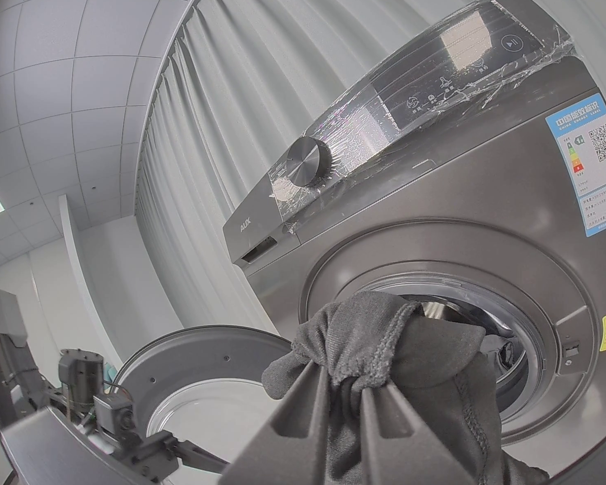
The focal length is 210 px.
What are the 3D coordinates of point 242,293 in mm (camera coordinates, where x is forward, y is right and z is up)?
(1545, -453, -370)

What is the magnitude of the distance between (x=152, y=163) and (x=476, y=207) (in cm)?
310.8

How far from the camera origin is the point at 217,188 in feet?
4.476

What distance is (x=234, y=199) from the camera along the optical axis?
4.094ft

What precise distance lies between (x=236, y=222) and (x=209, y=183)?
1184 millimetres

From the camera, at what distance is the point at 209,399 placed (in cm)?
29.7

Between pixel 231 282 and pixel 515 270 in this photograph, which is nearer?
pixel 515 270

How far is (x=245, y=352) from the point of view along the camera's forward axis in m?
0.333

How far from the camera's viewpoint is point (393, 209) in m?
0.206

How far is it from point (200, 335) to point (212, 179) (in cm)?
128.2

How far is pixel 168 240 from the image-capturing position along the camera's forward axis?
2.481 m

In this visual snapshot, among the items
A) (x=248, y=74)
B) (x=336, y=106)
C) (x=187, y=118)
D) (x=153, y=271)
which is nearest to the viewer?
(x=336, y=106)

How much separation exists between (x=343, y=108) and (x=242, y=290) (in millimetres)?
1492

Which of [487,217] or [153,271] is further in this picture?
[153,271]

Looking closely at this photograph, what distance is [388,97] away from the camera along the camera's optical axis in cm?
17.0

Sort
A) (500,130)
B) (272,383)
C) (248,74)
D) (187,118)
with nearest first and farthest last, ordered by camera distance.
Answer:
(272,383), (500,130), (248,74), (187,118)

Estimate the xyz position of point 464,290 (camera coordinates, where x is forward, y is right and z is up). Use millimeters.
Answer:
(183, 170, -52)

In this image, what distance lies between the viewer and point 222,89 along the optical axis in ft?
3.667

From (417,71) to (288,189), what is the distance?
207 millimetres

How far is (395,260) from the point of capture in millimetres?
233

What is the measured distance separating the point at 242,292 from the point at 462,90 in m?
1.610

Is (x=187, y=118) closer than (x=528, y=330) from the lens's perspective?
No

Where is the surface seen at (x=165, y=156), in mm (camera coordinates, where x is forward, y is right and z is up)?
(1942, -1435, 866)
